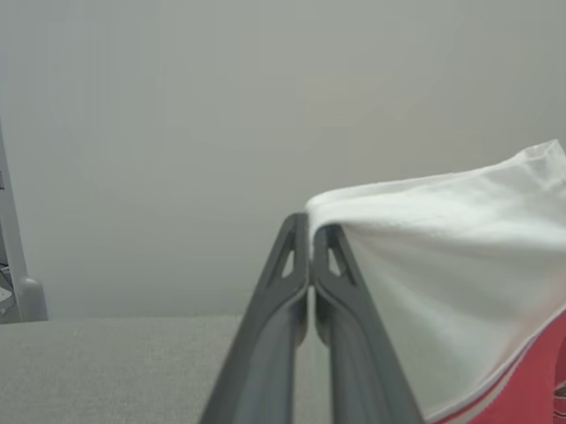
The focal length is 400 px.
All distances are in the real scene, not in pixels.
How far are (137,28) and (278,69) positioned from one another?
209 mm

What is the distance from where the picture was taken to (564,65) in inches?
24.55

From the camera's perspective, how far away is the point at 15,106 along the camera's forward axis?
60.8 cm

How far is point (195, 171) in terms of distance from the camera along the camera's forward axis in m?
0.673

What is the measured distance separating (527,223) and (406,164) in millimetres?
587

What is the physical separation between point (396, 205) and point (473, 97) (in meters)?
0.624

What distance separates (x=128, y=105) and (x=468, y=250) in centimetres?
60.2

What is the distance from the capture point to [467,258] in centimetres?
12.2

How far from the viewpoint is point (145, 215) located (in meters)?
0.707

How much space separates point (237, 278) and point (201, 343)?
0.929 feet

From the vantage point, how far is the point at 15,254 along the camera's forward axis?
734mm

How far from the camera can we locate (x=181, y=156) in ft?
2.164

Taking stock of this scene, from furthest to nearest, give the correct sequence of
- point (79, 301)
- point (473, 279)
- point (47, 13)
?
point (79, 301), point (47, 13), point (473, 279)

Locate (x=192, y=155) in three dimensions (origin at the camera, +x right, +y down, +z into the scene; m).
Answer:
(-0.148, -0.094, 0.659)

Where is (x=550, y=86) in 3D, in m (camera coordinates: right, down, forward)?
(0.446, -0.211, 0.639)

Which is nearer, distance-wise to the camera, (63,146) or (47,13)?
(47,13)

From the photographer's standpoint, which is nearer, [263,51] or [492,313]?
[492,313]

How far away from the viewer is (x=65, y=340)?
0.488 metres

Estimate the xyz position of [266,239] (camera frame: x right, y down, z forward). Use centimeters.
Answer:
(-2.9, 4.9, 73.9)

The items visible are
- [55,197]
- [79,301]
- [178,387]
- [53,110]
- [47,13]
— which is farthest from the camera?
[79,301]

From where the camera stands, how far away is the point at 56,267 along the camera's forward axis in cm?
75.1

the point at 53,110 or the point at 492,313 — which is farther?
the point at 53,110

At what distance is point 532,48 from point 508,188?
639 millimetres
